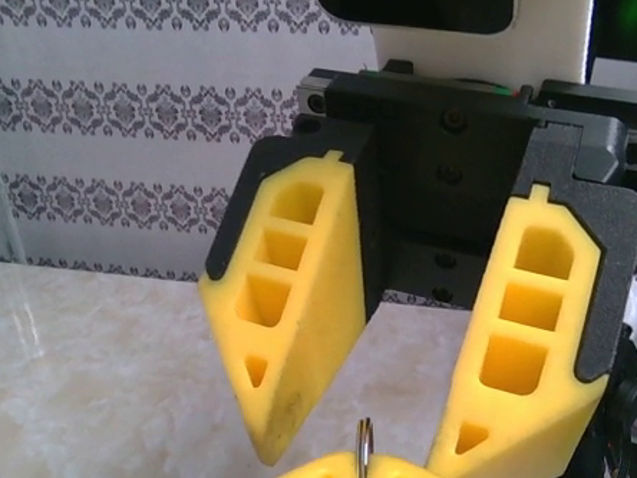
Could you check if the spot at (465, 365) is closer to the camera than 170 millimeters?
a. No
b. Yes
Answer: b
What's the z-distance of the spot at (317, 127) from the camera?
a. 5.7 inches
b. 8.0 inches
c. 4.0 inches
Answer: a
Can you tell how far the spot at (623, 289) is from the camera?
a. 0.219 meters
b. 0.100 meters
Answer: b
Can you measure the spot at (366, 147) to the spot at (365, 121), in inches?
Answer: 0.4 inches
